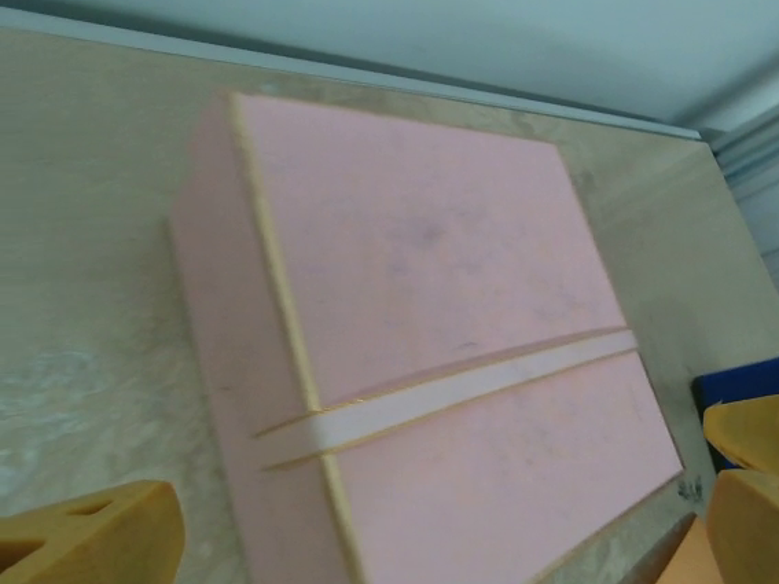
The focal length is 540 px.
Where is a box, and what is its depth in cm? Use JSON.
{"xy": [434, 410], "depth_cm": 14.3}
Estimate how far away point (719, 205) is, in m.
0.546
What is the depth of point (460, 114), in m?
0.321
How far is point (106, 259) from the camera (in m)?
0.172
